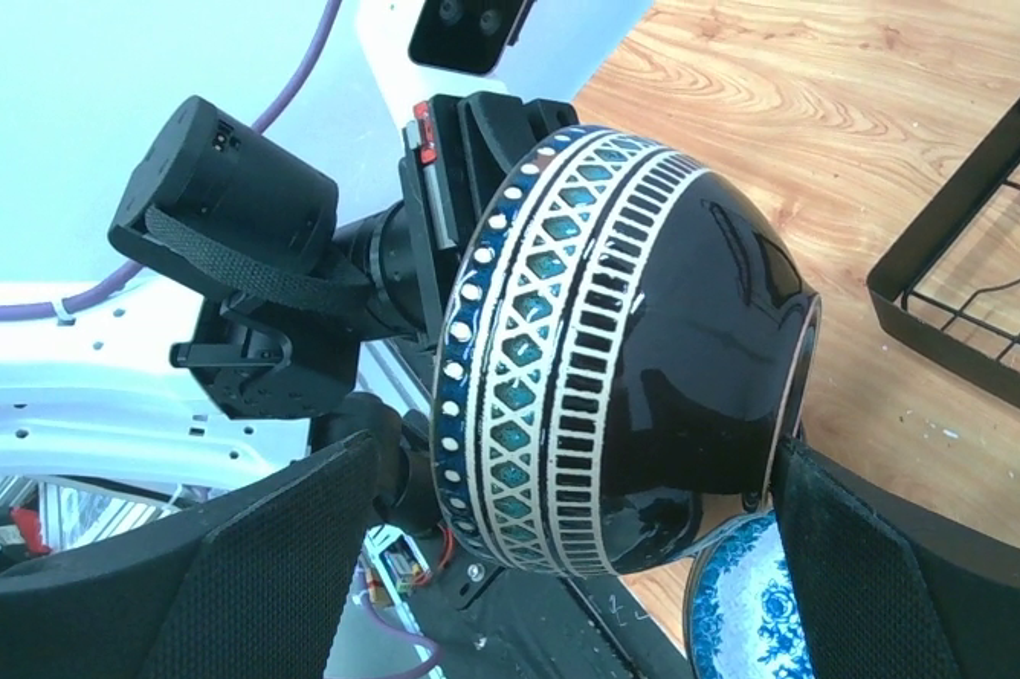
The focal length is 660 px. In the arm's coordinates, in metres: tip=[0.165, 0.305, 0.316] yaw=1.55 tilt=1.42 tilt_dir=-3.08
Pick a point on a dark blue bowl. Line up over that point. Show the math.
Dark blue bowl: at (616, 351)
Where the gripper would land: (855, 629)
Offset right in the picture ≈ 0.027 m (measured parallel to the ground, though from here the point appears left of the landing spot)
Offset up in the picture ≈ 0.003 m
Picture right, in the arm's axes = (cos(yaw), sin(yaw)) = (cos(1.55), sin(1.55)) = (0.021, 1.000)
Picture up, in the arm's axes = (-sin(yaw), cos(yaw)) = (-1.000, 0.021)
Move = offset right * picture right + offset up * picture up = 0.027 * (0.021, 1.000) + 0.003 * (-1.000, 0.021) = (-0.002, 0.027) m
Target = tip + move = (0.165, 0.305) + (-0.002, 0.027) = (0.163, 0.332) m
Distance to move = sqrt((-0.002)^2 + 0.027^2) = 0.027 m
Lined up before moving (within 0.02 m)? 0.027 >= 0.02, so no
